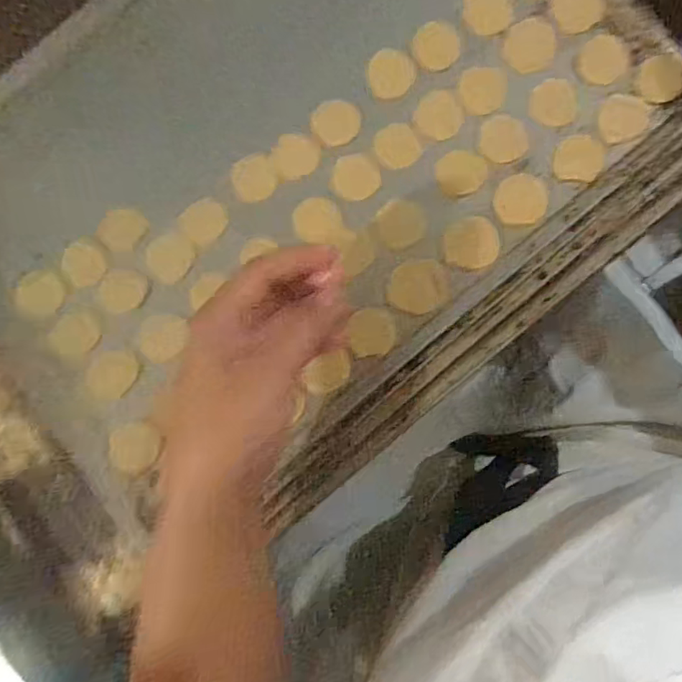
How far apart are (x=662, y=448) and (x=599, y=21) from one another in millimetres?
321

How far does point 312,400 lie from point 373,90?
206 millimetres

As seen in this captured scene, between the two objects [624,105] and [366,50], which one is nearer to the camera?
[624,105]

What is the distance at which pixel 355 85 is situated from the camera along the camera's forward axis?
0.381 m

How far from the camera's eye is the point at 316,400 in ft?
1.213

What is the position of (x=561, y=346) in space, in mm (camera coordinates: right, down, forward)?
(203, 5, 488)

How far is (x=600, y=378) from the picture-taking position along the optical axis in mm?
460

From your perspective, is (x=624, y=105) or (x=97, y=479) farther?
(x=97, y=479)

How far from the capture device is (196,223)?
0.408 metres

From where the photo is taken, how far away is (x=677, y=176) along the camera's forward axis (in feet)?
1.058

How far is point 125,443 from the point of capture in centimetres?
40.6

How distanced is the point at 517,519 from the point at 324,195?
0.790 feet

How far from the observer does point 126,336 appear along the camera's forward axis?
415 millimetres

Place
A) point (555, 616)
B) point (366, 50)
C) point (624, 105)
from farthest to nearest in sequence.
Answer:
point (366, 50), point (624, 105), point (555, 616)

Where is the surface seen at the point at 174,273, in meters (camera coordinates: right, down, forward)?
(-0.101, -0.046, 0.408)

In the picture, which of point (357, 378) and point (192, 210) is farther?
point (192, 210)

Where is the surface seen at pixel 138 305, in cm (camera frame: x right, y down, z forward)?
(-12.4, -2.4, 41.3)

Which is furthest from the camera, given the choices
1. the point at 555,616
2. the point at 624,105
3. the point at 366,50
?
the point at 366,50

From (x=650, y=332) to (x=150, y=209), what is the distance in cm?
40.7

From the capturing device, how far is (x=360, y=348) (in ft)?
1.192

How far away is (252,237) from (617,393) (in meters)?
0.316

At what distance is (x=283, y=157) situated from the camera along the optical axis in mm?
392

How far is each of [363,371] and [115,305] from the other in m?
0.172
